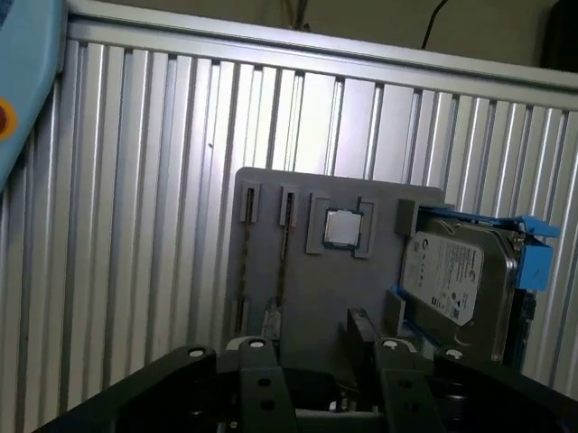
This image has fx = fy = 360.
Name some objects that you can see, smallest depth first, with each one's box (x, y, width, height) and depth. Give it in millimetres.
- light blue plastic object: [420, 207, 139, 84], 204 mm
- silver hard drive: [401, 217, 119, 144], 259 mm
- light blue plastic object: [0, 0, 65, 190], 289 mm
- gray plastic tray: [225, 169, 218, 208], 351 mm

